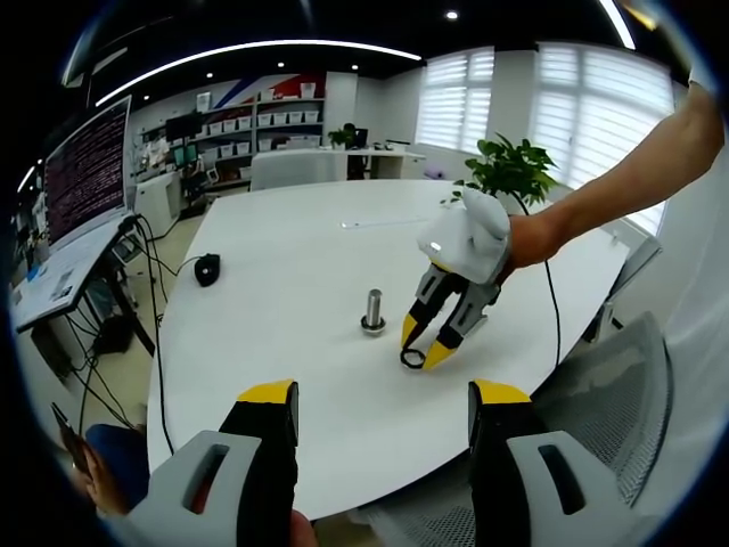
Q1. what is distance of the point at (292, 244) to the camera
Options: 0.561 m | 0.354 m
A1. 0.561 m

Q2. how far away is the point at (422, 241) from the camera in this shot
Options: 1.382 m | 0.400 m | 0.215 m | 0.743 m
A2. 0.215 m

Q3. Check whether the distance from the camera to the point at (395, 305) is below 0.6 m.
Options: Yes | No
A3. Yes

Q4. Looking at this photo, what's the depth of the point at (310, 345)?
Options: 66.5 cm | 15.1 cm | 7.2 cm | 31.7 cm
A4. 31.7 cm

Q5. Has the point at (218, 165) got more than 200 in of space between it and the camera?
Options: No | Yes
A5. No

